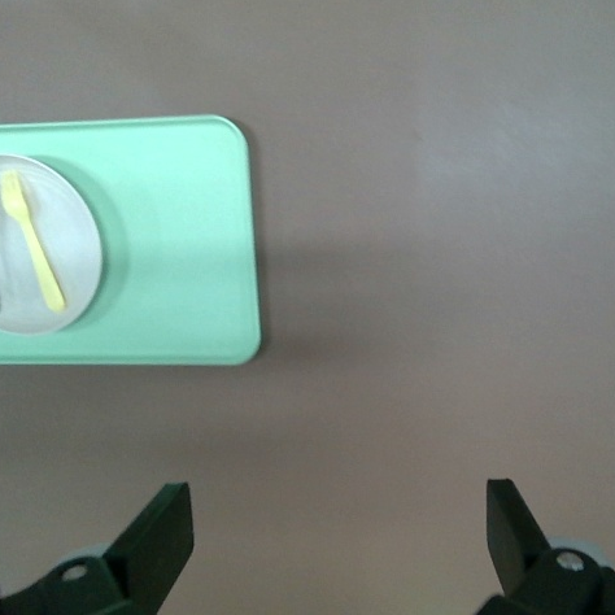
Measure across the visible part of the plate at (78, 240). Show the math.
True size ~ 19.8 cm
Edges: (28, 158), (28, 334)
Apparent size = 334 - 158 = 176 px
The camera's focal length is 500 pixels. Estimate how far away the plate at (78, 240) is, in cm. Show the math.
Distance = focal length * true size / apparent size = 500 * 19.8 / 176 = 56.2 cm
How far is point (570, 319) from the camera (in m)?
0.532
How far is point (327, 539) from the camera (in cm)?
61.2
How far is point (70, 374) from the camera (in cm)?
59.5
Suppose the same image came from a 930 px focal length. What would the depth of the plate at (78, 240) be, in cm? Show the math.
Distance = focal length * true size / apparent size = 930 * 19.8 / 176 = 104.6 cm
